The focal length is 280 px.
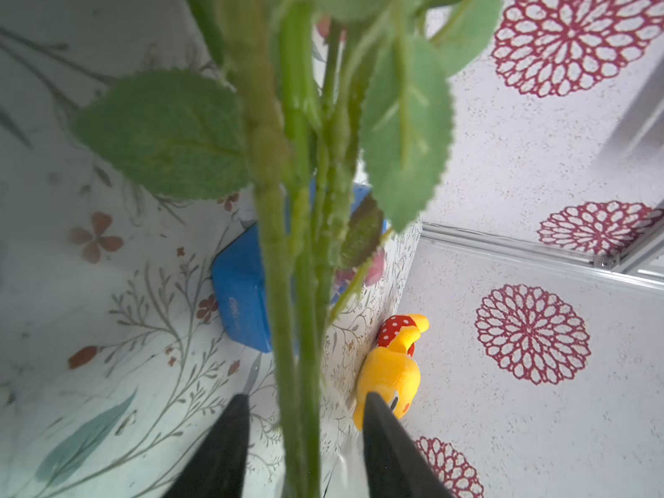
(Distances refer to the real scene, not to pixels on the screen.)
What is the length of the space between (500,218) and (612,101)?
274 mm

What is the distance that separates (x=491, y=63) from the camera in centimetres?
42.7

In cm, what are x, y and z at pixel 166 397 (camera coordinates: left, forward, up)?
(6.8, 11.1, -5.7)

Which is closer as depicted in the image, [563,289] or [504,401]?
[504,401]

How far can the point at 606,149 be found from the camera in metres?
0.47

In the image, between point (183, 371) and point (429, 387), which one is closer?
point (183, 371)

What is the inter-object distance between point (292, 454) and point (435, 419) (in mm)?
645

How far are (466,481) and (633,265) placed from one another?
0.78 m

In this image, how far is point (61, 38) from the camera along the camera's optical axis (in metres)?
0.06

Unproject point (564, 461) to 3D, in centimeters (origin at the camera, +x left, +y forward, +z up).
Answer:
(-41.2, 53.8, -35.5)

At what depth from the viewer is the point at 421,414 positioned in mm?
85

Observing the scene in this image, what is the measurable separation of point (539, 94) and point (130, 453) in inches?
23.10

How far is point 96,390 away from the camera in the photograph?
85 millimetres

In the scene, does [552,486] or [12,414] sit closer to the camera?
[12,414]

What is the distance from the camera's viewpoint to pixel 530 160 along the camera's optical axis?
52.8 cm

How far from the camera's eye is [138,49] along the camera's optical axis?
0.08 metres

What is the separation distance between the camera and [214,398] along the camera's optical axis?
0.450ft

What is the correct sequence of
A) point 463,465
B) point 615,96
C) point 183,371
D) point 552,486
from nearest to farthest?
1. point 463,465
2. point 183,371
3. point 615,96
4. point 552,486

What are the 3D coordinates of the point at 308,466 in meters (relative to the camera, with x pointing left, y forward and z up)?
(0.007, 0.076, -0.055)

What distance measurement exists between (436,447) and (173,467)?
0.12 m

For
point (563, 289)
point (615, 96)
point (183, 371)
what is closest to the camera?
point (183, 371)

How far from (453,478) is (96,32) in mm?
133

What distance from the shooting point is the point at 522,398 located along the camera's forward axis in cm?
59.1
